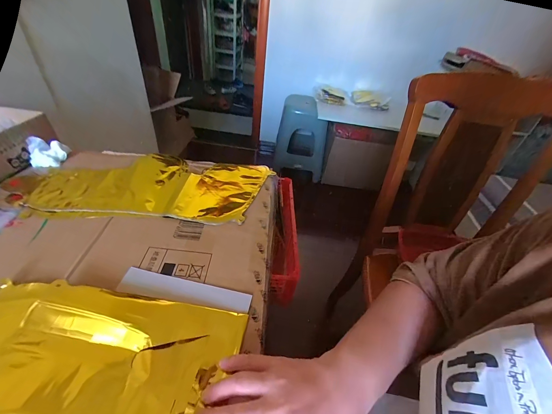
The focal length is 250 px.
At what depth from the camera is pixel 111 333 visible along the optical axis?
0.262 metres

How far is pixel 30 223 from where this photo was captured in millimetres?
374

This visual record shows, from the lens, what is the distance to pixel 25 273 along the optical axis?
0.319m

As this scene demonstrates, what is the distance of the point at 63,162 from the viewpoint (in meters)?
0.500

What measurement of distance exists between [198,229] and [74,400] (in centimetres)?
23.1

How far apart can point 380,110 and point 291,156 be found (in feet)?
2.644

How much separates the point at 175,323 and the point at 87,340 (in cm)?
8.3

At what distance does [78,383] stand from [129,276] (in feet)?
0.378

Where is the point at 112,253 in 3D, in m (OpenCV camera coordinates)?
(-0.226, 0.064, 0.349)

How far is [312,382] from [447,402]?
4.03 inches

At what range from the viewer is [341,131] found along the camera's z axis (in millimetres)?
1841

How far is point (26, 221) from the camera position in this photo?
0.377 metres

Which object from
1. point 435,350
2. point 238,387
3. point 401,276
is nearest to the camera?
point 238,387

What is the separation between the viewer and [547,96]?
0.750m

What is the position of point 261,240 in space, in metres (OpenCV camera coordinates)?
(-0.024, 0.054, 0.403)

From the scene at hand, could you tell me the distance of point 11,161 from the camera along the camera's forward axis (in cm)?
44.9

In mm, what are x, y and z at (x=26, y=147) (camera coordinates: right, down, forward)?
(-467, -111, 473)

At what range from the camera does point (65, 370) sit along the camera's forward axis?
0.239 metres

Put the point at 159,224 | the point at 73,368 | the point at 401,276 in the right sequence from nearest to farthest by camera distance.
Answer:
the point at 73,368 → the point at 401,276 → the point at 159,224

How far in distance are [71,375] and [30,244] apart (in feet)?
0.700

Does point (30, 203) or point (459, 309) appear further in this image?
point (30, 203)

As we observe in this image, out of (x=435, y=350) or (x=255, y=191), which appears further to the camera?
(x=255, y=191)

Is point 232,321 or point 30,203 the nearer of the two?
point 232,321
